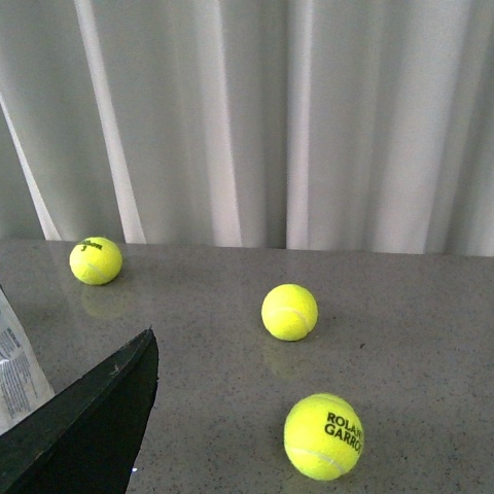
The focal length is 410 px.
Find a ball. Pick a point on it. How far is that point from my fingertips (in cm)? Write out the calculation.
Where the fingertips would meet: pixel (320, 344), depth ≈ 10.0 cm
Ball: pixel (323, 431), depth ≈ 33.2 cm
Forward = object depth - fingertip depth = 33.2 - 10.0 = 23.2 cm
Right of the fingertips ≈ 2.1 cm
Down from the fingertips ≈ 12.3 cm
Distance = √(forward² + right² + down²) = √(23.2² + 2.1² + 12.3²) = 26.3 cm
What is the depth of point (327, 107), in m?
0.579
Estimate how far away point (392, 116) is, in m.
0.603
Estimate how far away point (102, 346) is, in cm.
50.3
